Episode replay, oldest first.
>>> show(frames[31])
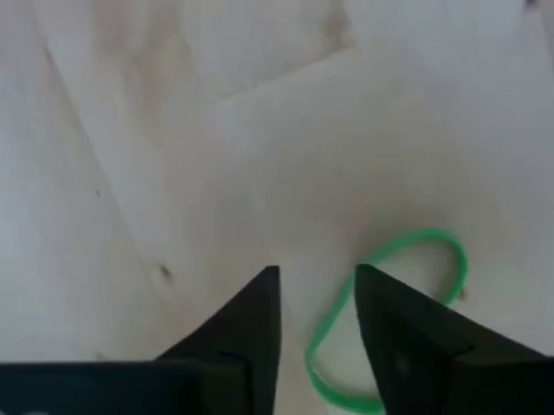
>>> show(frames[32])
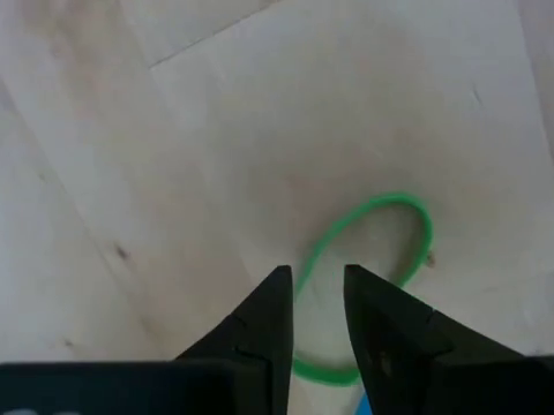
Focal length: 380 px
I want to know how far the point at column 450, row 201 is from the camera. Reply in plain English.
The range from the camera to the point at column 450, row 201 is 10.4 centimeters.
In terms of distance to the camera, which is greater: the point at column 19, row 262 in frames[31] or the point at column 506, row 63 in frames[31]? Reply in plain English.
Checking the point at column 19, row 262 in frames[31] against the point at column 506, row 63 in frames[31], the farther from the camera turns out to be the point at column 19, row 262 in frames[31].
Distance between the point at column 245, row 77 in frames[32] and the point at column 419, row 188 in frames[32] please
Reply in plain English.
The segment joining the point at column 245, row 77 in frames[32] and the point at column 419, row 188 in frames[32] has a length of 5.7 centimeters.
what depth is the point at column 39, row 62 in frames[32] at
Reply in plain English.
The camera is separated from the point at column 39, row 62 in frames[32] by 11.2 centimeters.
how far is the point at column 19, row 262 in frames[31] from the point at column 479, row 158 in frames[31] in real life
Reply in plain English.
A straight line from the point at column 479, row 158 in frames[31] to the point at column 19, row 262 in frames[31] would be 16.8 centimeters long.
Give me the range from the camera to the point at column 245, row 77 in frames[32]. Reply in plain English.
Looking through the camera, the point at column 245, row 77 in frames[32] is about 10.3 centimeters away.
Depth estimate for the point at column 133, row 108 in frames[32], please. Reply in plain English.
The range from the camera to the point at column 133, row 108 in frames[32] is 11.1 centimeters.
